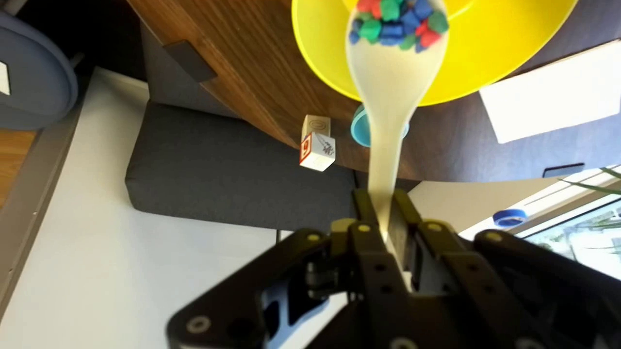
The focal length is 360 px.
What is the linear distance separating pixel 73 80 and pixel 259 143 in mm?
767

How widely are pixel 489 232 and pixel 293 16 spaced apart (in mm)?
178

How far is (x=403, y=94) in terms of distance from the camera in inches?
5.97

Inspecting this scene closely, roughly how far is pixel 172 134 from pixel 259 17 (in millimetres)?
1230

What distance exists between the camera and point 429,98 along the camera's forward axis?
30.2 centimetres

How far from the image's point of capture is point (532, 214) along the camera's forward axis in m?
1.177

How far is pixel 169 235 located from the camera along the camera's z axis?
1558 mm

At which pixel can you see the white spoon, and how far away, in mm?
(386,104), 154 mm

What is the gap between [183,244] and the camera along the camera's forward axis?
1.556 meters

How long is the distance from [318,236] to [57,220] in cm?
173.2

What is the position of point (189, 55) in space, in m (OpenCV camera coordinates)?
(-0.120, -0.117, 0.347)

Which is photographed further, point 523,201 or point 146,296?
point 146,296

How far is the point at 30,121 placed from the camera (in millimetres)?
1548

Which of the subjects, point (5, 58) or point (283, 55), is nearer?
point (283, 55)

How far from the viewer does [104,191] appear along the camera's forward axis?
1576 mm

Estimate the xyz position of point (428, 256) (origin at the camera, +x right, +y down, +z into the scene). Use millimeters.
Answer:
(37, 26, 115)

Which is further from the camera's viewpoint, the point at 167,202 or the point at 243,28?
the point at 167,202

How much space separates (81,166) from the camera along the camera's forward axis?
160.7cm
